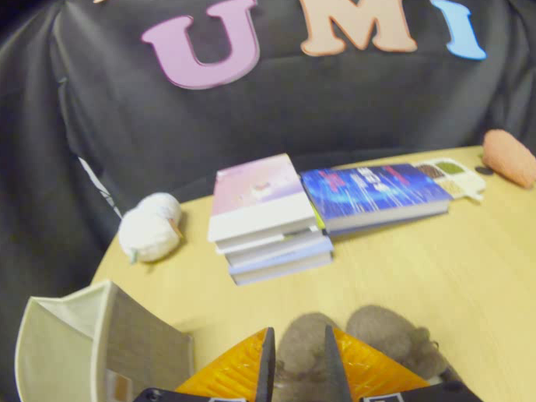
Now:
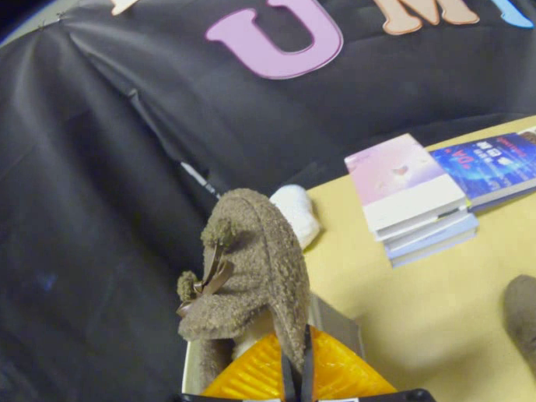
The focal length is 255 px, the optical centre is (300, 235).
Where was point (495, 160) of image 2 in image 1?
[371, 185]
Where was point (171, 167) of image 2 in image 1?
[69, 160]
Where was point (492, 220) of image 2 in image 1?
[354, 248]
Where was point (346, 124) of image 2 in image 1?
[239, 141]
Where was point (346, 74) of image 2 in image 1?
[252, 91]
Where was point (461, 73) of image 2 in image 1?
[373, 102]
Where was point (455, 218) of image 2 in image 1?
[307, 239]
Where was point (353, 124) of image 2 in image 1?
[246, 142]
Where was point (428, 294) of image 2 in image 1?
[265, 316]
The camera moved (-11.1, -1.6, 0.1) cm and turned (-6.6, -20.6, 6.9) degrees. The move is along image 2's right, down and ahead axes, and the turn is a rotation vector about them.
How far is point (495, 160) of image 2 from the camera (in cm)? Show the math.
Same point in image 1: (371, 185)
Lens distortion: too large to triangulate
Estimated depth ~ 38.1 cm
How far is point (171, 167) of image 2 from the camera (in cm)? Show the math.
Same point in image 1: (69, 160)
Lens distortion: too large to triangulate
Estimated depth ~ 67.9 cm
